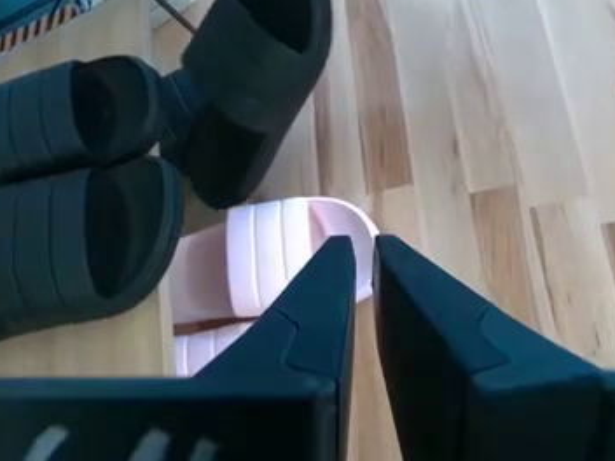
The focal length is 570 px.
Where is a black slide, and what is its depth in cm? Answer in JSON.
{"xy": [63, 262], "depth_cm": 34.9}
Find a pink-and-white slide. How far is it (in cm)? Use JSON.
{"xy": [238, 262], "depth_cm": 46.3}
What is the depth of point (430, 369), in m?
0.070
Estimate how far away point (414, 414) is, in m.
0.077
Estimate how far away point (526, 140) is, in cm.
47.3
